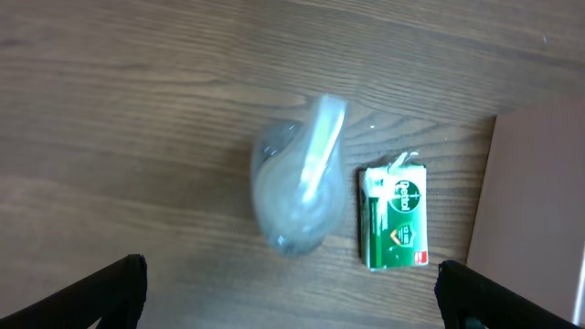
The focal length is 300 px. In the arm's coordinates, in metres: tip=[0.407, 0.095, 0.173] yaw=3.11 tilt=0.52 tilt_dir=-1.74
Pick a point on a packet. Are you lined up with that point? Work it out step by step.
Packet: pixel (397, 217)
Going straight down, the gripper lands at: (276, 212)
Offset right in the image ≈ 0.101 m
Offset up in the image ≈ -0.002 m
Image right, in the arm's axes = (cos(yaw), sin(yaw)) = (cos(3.11), sin(3.11)) = (-1.000, 0.032)
Image up, in the arm's axes = (-sin(yaw), cos(yaw)) = (-0.032, -1.000)
Move = offset right × image right + offset up × image up = 0.101 × (-1.000, 0.032) + (-0.002) × (-0.032, -1.000) = (-0.101, 0.005) m
Goal = tip + move = (0.407, 0.095) + (-0.101, 0.005) = (0.306, 0.100) m
Length of the move = √((-0.101)² + 0.005²) = 0.101 m
Lined up (within 0.02 m)? 0.101 ≥ 0.02, so no
